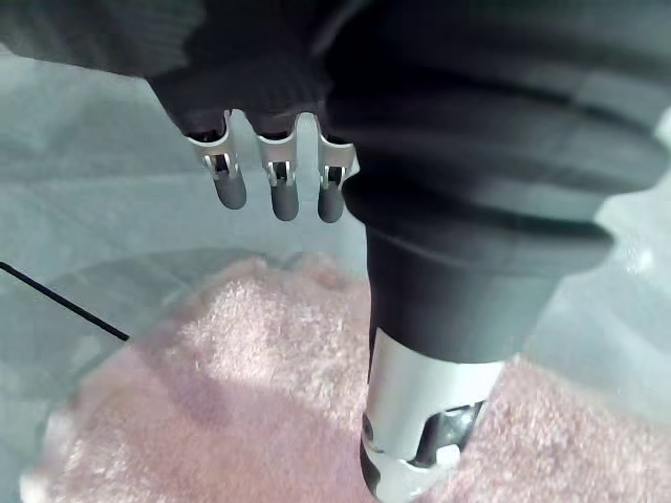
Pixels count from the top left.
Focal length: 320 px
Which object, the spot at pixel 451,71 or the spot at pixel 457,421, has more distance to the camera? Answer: The spot at pixel 457,421.
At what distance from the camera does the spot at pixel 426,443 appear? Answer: I'd say 3 inches.
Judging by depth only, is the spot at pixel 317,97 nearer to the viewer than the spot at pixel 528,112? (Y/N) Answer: N
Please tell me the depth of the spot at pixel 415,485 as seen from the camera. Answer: Approximately 3 inches.
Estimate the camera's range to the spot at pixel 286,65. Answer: It's roughly 3 inches from the lens.
